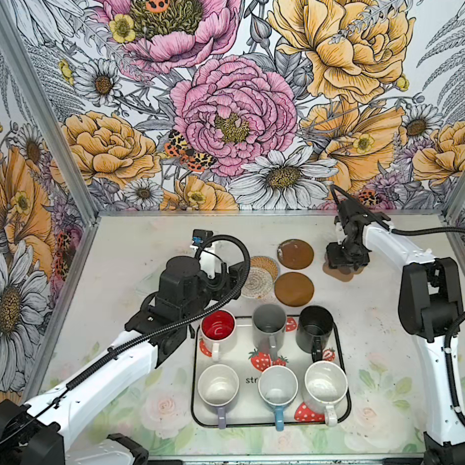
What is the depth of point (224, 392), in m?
0.87
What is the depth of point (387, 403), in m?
0.86
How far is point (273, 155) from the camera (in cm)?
112.1
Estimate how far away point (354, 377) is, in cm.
89.1
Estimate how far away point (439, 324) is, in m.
0.65
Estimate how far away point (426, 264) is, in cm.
67.1
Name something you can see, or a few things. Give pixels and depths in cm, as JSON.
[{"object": "white mug purple handle", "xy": [218, 385], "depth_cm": 86.6}, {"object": "black mug", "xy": [315, 326], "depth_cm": 94.8}, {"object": "grey mug", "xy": [268, 322], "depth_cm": 91.0}, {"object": "white mug blue handle", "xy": [278, 388], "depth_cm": 86.5}, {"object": "strawberry print serving tray", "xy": [247, 387], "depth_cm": 87.8}]
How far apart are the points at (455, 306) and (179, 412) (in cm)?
60.7
